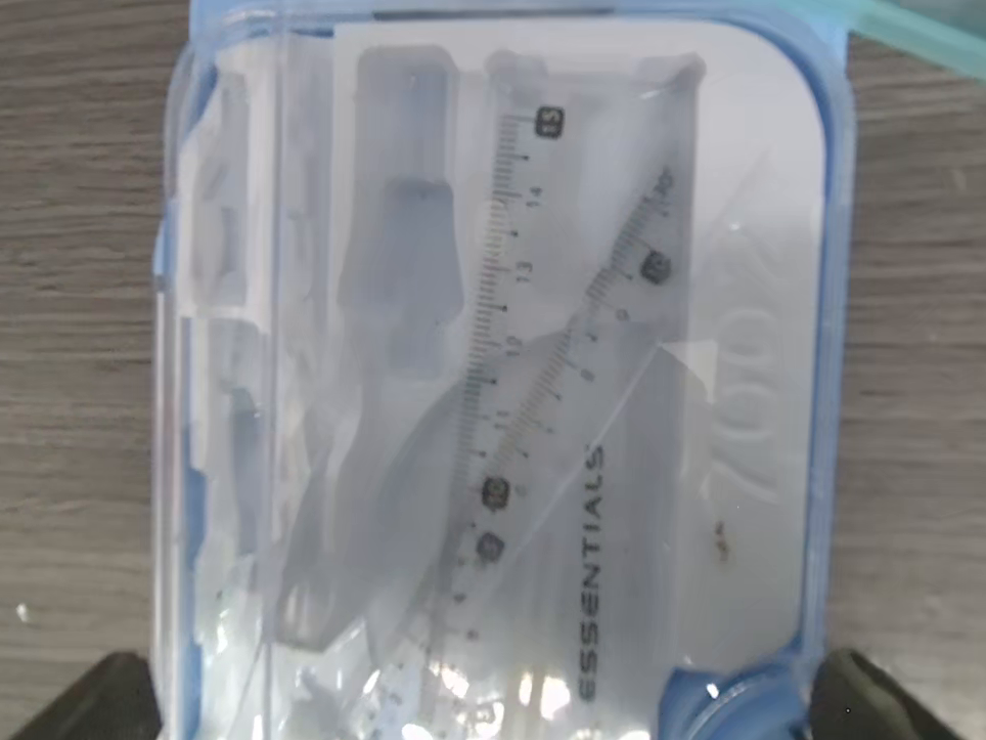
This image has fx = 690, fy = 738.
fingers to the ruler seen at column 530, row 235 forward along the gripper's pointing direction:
2 centimeters.
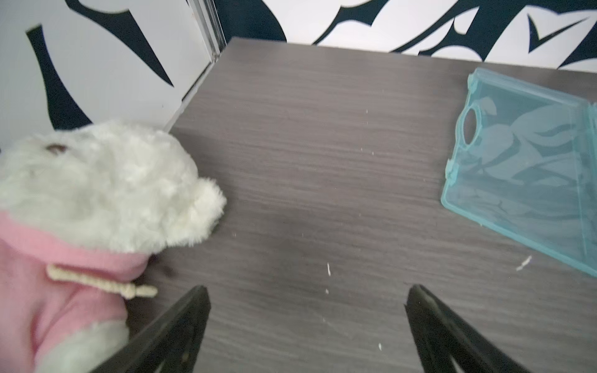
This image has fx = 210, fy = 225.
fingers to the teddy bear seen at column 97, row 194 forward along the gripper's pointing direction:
6 centimeters.
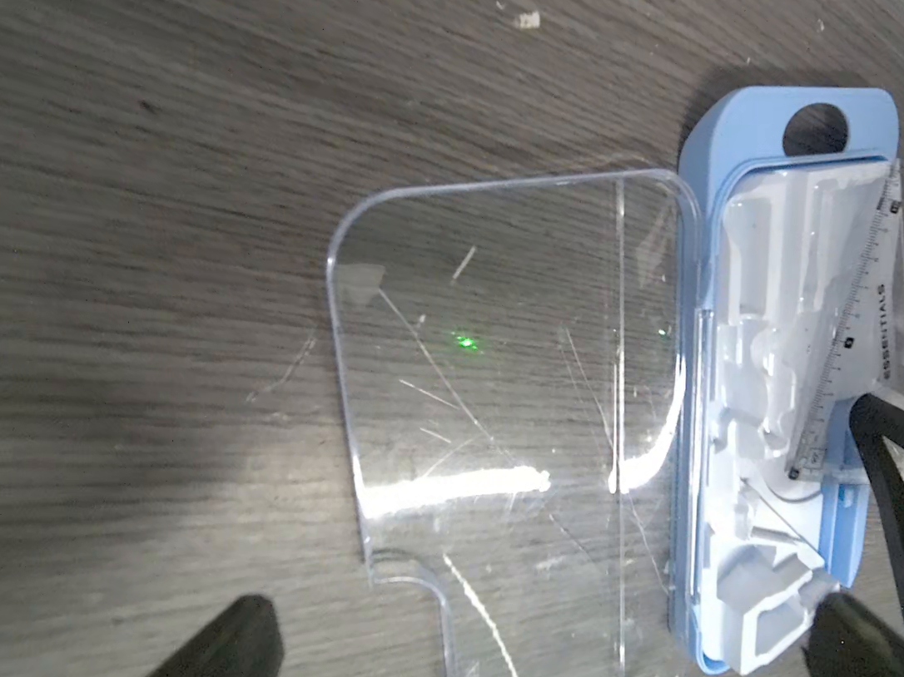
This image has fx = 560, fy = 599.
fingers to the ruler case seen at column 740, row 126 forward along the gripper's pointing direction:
10 centimeters.
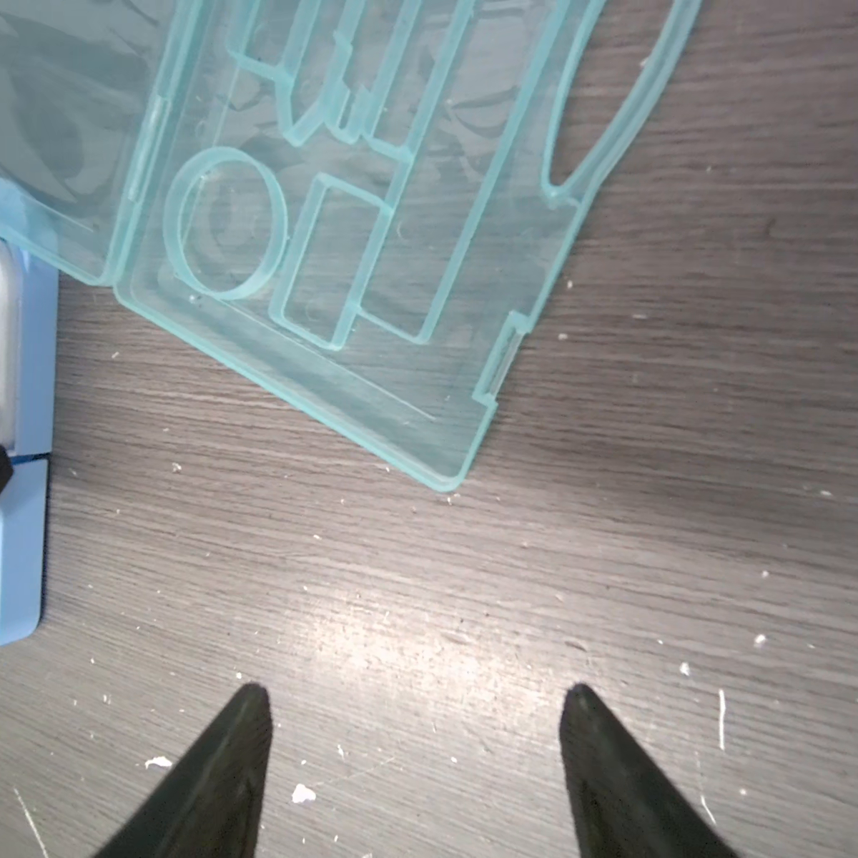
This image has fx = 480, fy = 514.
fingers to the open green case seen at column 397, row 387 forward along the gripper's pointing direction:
9 centimeters.
